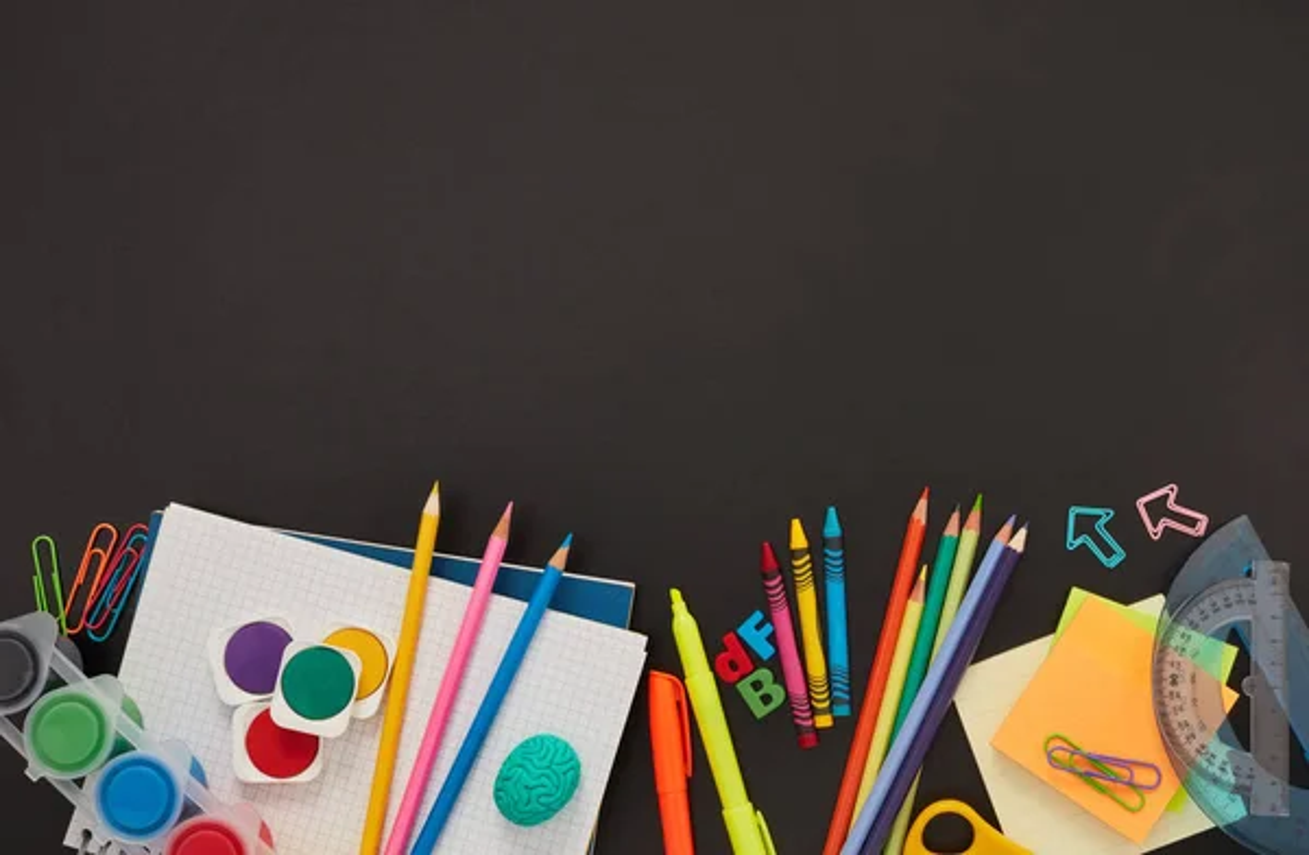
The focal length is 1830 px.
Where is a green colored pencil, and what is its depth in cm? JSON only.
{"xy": [930, 618], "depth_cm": 78.2}
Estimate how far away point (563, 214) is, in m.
0.808
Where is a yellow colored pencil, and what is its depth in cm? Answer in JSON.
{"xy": [893, 690], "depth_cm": 77.9}
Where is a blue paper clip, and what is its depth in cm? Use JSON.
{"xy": [118, 583], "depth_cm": 82.1}
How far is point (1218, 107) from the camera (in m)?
0.790
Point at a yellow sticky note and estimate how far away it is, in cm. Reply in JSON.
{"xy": [1094, 714], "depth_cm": 77.6}
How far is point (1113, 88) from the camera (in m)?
0.793
